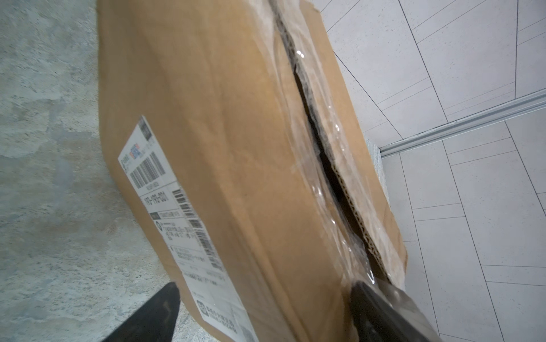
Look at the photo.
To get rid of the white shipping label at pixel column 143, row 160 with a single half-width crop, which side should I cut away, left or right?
left
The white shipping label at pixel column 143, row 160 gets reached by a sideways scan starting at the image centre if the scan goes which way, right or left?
left
